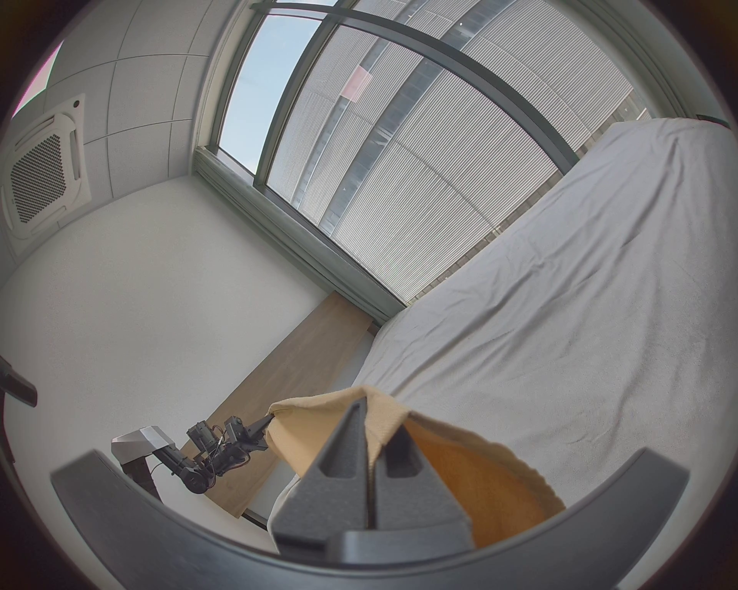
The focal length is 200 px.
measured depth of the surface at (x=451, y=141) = 0.86 m
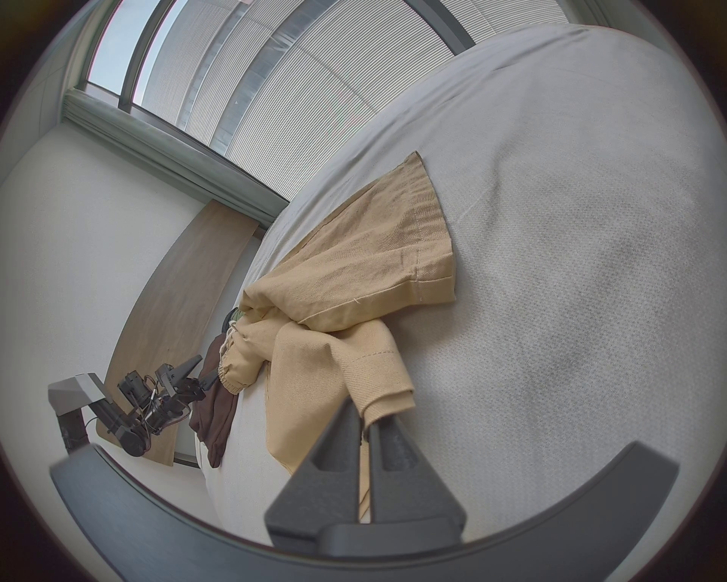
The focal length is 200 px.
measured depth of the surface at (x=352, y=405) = 0.08 m
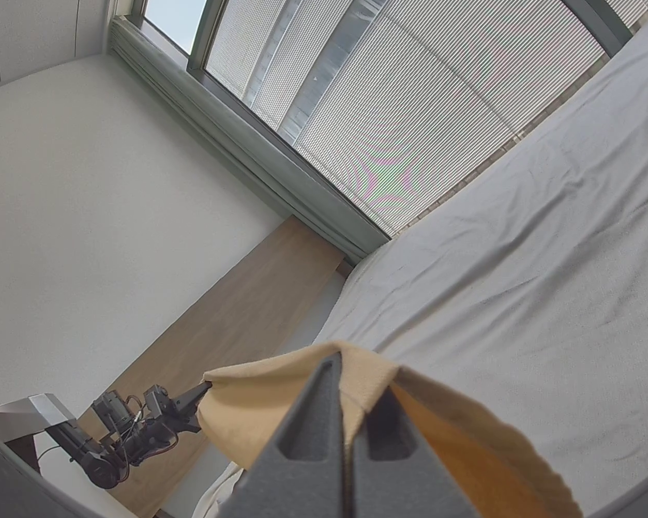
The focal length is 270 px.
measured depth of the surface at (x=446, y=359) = 0.44 m
